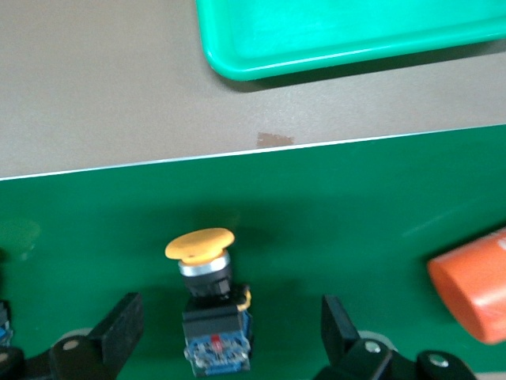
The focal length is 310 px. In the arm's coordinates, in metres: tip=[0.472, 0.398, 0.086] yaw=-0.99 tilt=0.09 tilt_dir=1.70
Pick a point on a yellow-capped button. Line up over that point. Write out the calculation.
Yellow-capped button: at (211, 313)
Going straight down, the gripper lands at: (234, 302)
Offset right in the picture ≈ -0.012 m
Offset up in the picture ≈ -0.004 m
Picture right, in the arm's axes = (cos(yaw), sin(yaw)) = (cos(-0.99), sin(-0.99)) = (0.549, -0.836)
Picture up, in the arm's axes = (-sin(yaw), cos(yaw)) = (0.836, 0.549)
Move = offset right × picture right + offset up × picture up = -0.012 × (0.549, -0.836) + (-0.004) × (0.836, 0.549) = (-0.010, 0.008) m
Goal = tip + move = (0.472, 0.398) + (-0.010, 0.008) = (0.462, 0.406) m
Distance to move = √((-0.010)² + 0.008²) = 0.013 m
Lined up already (within 0.02 m)? 0.013 < 0.02, so yes
